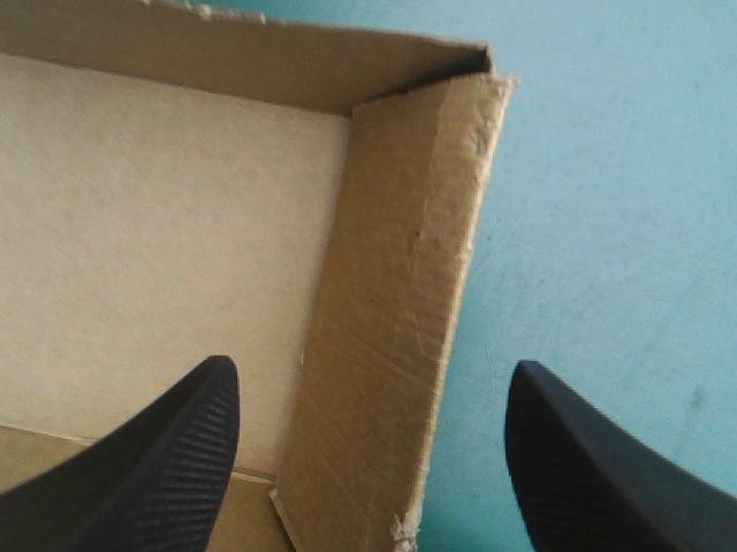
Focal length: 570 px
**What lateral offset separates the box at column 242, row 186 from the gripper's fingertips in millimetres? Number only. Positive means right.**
-57

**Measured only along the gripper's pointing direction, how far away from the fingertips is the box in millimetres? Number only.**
141

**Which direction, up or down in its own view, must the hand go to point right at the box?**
up

